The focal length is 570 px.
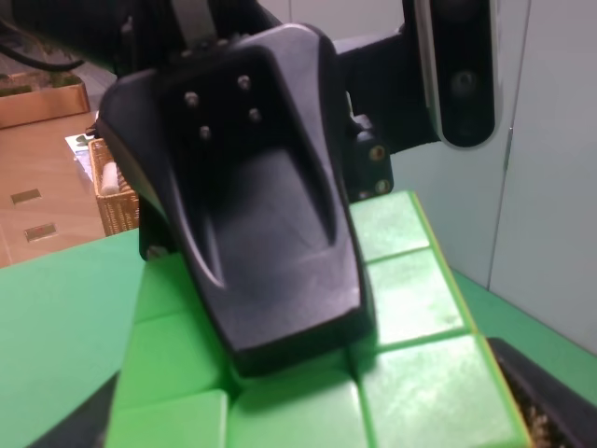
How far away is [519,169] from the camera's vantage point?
20.11 inches

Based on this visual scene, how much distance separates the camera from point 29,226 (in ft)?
6.916

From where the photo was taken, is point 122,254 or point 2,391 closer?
point 2,391

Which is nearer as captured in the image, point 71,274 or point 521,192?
point 521,192

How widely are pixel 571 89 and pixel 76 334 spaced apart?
497mm

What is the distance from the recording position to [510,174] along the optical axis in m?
0.521

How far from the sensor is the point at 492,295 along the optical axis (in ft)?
1.932

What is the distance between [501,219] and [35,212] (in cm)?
204.0

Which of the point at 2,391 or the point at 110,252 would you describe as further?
the point at 110,252

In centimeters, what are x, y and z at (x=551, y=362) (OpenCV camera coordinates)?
(22.6, 12.4, 51.7)

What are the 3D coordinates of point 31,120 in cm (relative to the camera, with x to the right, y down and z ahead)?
(-145.2, -56.1, 309.6)

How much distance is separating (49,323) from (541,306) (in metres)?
0.485

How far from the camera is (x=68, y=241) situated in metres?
2.019

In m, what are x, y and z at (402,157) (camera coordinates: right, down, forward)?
(0.114, -0.075, 0.634)

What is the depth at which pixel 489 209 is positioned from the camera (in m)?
0.554

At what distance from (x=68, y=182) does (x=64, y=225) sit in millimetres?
351

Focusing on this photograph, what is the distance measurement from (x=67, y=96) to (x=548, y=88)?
313.6 centimetres

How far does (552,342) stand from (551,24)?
28.1 centimetres

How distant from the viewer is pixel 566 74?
17.53 inches

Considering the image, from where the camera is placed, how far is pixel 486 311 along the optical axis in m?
0.575

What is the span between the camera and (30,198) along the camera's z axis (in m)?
2.285
